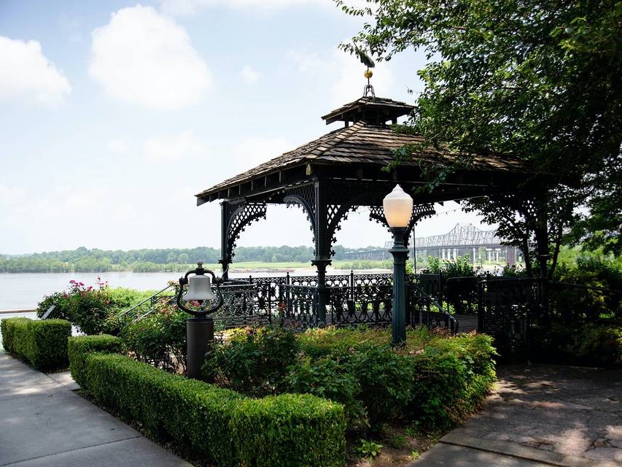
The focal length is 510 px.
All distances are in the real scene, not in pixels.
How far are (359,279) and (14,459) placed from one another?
7922mm

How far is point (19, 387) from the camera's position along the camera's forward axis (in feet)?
26.9

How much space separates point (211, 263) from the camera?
15.3 metres

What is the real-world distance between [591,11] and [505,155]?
17.7ft

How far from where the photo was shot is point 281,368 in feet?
19.0

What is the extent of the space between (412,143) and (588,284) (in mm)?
5926

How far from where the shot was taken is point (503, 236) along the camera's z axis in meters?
12.2

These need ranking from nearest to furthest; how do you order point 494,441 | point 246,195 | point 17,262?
point 494,441 → point 246,195 → point 17,262

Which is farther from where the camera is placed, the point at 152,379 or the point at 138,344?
the point at 138,344

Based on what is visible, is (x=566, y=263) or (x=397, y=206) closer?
(x=397, y=206)

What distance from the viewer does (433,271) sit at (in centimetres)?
1664

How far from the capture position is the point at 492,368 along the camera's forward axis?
673cm

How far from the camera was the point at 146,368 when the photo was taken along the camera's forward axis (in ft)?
21.0

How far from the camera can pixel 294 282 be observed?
50.1 feet

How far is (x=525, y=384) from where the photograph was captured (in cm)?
755

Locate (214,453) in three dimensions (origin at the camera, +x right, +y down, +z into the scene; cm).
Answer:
(-87, 199, 462)

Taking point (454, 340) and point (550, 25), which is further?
point (550, 25)

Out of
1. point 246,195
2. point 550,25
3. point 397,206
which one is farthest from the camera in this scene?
point 246,195

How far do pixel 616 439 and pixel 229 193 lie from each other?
36.3 feet

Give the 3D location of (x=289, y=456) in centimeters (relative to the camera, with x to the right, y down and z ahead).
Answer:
(-17, 177, 404)

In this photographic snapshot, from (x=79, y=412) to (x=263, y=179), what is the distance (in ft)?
22.5

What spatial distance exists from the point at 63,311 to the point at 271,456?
342 inches

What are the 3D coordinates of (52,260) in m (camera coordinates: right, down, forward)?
(-11.61, 1.23, 23.22)
